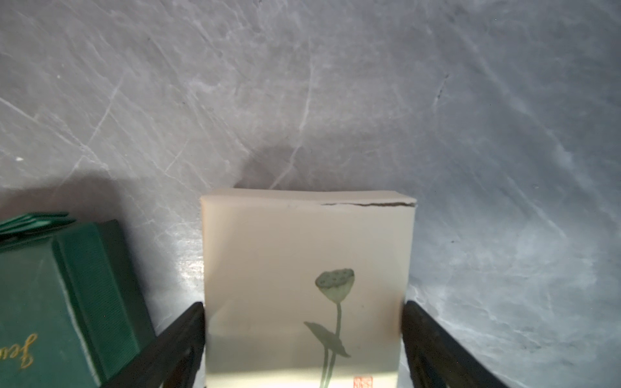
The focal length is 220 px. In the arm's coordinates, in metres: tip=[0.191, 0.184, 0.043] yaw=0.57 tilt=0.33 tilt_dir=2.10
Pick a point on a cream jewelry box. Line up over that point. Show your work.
Cream jewelry box: at (302, 242)
Going straight down, the gripper lands at: (305, 313)
Error right in the picture ~ -0.002 m
Error up in the picture ~ 0.034 m
Picture right, in the arm's axes = (cos(yaw), sin(yaw)) = (cos(0.57), sin(0.57)) = (0.842, 0.540)
Picture up, in the arm's axes = (-sin(yaw), cos(yaw)) = (-0.540, 0.842)
Move = error right * picture right + error up * picture up = -0.002 * (0.842, 0.540) + 0.034 * (-0.540, 0.842) = (-0.020, 0.028) m
New position = tip + move = (0.191, 0.184) + (-0.020, 0.028) = (0.171, 0.212) m
Length of the move = sqrt((-0.020)**2 + 0.028**2) = 0.034 m
Lined up to begin with (within 0.02 m)? 0.034 >= 0.02, so no
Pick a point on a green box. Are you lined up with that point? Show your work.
Green box: at (67, 285)
Going straight down, the gripper lands at: (305, 313)
Error right in the picture ~ -0.097 m
Error up in the picture ~ 0.014 m
Picture right, in the arm's axes = (cos(yaw), sin(yaw)) = (cos(0.57), sin(0.57)) = (0.842, 0.540)
Picture up, in the arm's axes = (-sin(yaw), cos(yaw)) = (-0.540, 0.842)
Move = error right * picture right + error up * picture up = -0.097 * (0.842, 0.540) + 0.014 * (-0.540, 0.842) = (-0.089, -0.041) m
New position = tip + move = (0.191, 0.184) + (-0.089, -0.041) = (0.102, 0.143) m
Length of the move = sqrt((-0.089)**2 + (-0.041)**2) = 0.098 m
Lined up (within 0.02 m)? 0.098 >= 0.02, so no
